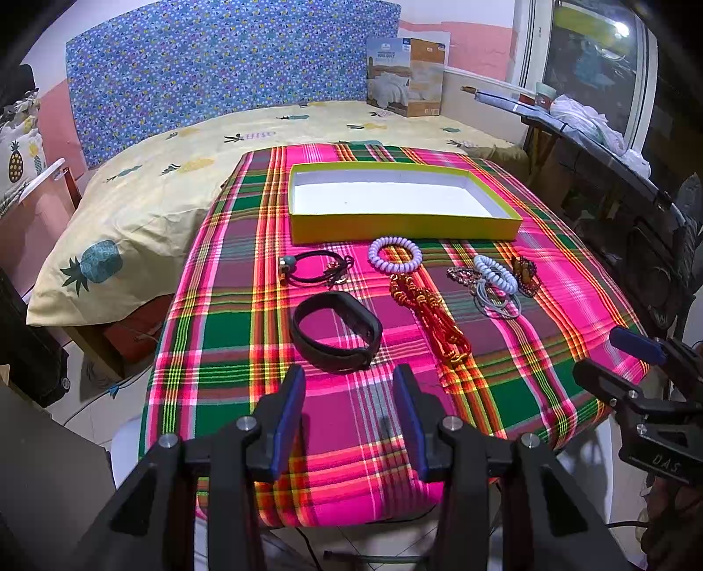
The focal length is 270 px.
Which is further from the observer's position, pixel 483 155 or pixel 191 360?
pixel 483 155

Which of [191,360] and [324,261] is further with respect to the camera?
[324,261]

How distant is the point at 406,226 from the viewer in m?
0.27

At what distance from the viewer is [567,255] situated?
30.3 cm

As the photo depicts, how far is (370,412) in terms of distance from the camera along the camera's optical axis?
154 millimetres

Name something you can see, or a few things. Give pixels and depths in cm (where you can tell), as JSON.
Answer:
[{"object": "red-orange necklace", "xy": [428, 319]}, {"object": "bed", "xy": [145, 184], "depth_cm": 54.0}, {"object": "yellow tray", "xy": [404, 225], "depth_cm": 26.3}, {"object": "black band", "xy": [336, 331]}, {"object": "plaid cloth", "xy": [342, 439], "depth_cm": 14.2}, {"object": "lilac coil", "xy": [394, 255], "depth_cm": 25.8}]

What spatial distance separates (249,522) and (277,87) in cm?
166.1

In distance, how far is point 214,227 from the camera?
0.910ft

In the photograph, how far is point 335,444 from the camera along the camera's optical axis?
0.14 metres

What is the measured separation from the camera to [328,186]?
351mm

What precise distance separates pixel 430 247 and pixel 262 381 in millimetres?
208

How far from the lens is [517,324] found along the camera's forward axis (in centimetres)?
20.4

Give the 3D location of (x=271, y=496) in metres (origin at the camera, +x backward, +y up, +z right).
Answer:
(-0.115, -0.107, -0.042)

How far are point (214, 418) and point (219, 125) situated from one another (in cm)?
131.0

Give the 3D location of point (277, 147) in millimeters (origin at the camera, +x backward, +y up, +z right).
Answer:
(-478, 316, -146)

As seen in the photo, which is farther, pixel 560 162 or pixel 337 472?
pixel 560 162

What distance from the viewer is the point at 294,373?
0.11 meters

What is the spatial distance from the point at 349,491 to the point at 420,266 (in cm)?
20.0
